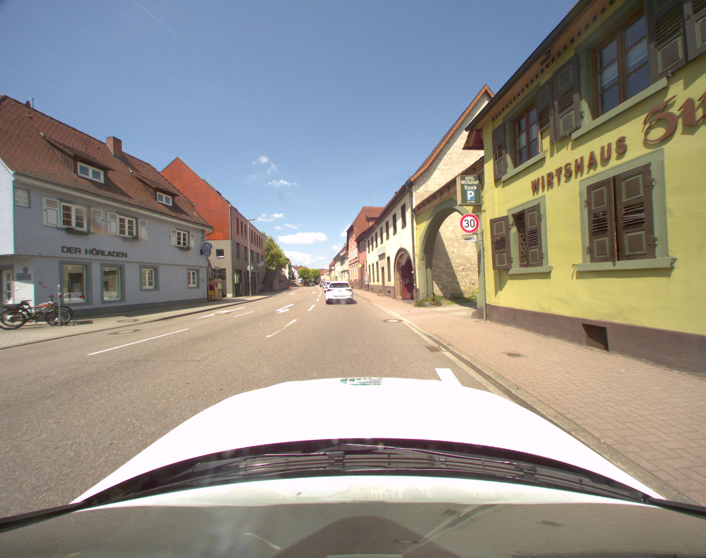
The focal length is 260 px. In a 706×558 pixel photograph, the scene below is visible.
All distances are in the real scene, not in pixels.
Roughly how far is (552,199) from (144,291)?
19.5m

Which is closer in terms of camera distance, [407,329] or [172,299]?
[407,329]

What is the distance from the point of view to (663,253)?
3.80 m

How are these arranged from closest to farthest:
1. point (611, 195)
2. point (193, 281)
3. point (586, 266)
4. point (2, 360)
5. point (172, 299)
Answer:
point (611, 195) < point (586, 266) < point (2, 360) < point (172, 299) < point (193, 281)

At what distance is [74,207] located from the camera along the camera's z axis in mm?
12183

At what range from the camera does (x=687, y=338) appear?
3.54 m

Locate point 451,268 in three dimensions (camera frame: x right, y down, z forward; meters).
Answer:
(4.84, -0.48, 13.70)

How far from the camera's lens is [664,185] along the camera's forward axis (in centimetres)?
374

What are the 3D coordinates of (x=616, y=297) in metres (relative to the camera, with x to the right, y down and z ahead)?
(4.33, 0.33, 4.42)

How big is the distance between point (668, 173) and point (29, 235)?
18.9m

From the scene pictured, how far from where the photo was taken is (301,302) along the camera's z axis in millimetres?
18290

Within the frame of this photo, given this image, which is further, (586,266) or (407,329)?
(407,329)

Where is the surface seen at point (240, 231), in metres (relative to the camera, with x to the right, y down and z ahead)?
(-14.07, -5.45, 31.72)

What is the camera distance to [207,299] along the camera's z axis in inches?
820

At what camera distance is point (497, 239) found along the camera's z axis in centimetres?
743

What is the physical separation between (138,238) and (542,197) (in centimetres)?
1879

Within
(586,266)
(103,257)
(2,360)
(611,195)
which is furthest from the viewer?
(103,257)

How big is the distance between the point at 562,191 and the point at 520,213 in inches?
54.0

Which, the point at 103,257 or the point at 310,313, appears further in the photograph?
the point at 103,257

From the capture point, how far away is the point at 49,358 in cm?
596

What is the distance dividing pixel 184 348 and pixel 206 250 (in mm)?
15695

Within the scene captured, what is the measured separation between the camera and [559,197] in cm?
546

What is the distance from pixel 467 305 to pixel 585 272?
24.4ft
